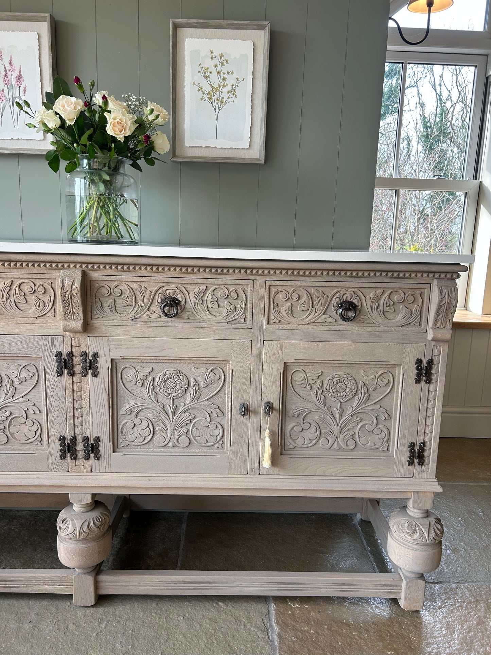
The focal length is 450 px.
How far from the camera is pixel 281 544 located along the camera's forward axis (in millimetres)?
1814

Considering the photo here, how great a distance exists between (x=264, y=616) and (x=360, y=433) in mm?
667

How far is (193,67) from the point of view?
5.49 ft

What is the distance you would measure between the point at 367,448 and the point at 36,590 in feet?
3.81

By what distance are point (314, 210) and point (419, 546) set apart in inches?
49.3

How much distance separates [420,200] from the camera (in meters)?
2.67

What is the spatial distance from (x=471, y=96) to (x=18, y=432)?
286 centimetres

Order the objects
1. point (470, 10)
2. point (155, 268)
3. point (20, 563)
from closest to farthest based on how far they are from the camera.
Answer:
point (155, 268)
point (20, 563)
point (470, 10)

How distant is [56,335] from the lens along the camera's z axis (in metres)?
1.34

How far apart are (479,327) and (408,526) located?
5.16 feet

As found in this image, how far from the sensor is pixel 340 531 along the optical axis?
1.91 m

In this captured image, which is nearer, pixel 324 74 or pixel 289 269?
pixel 289 269

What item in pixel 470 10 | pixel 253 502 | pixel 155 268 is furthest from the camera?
pixel 470 10

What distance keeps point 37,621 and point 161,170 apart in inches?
63.1

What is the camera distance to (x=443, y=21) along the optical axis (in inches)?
98.3

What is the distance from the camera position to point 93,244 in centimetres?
138

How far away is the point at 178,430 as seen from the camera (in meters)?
1.40

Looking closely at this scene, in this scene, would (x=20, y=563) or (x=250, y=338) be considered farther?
(x=20, y=563)

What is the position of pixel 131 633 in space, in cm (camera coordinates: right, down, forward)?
(-35, 93, 137)

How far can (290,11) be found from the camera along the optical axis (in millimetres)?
1668

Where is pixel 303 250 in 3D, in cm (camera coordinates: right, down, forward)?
(19, -26, 149)

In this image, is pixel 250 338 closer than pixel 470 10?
Yes

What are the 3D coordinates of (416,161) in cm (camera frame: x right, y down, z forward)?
(100, -97, 263)
